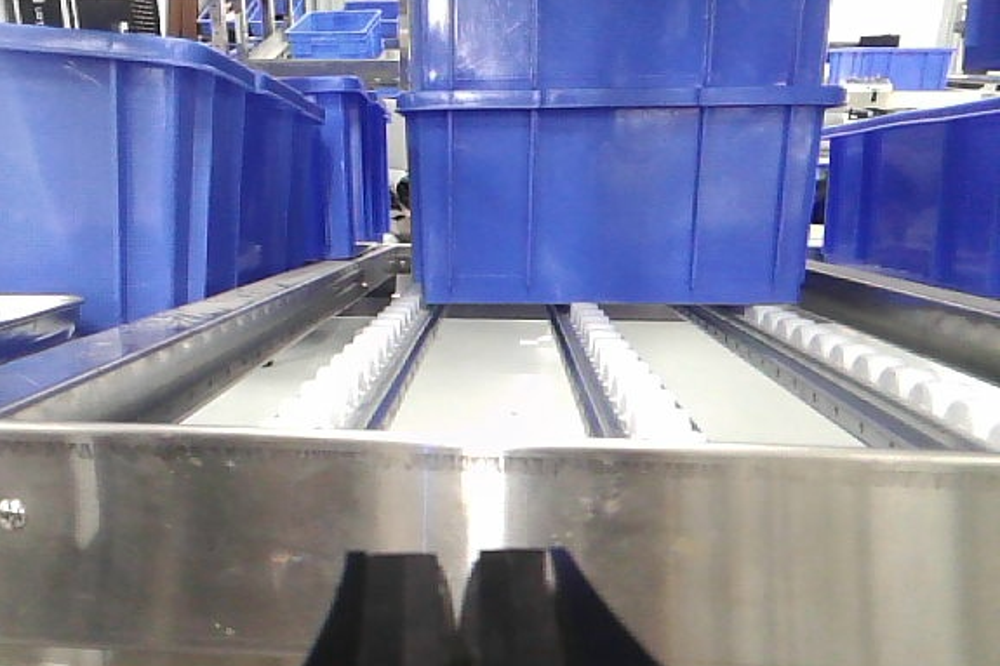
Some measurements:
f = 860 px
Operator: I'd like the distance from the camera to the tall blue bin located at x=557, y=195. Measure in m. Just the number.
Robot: 0.705
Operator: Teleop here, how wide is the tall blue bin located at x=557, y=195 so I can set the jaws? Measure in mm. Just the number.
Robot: 167
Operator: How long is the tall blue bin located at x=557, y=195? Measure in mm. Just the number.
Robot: 320
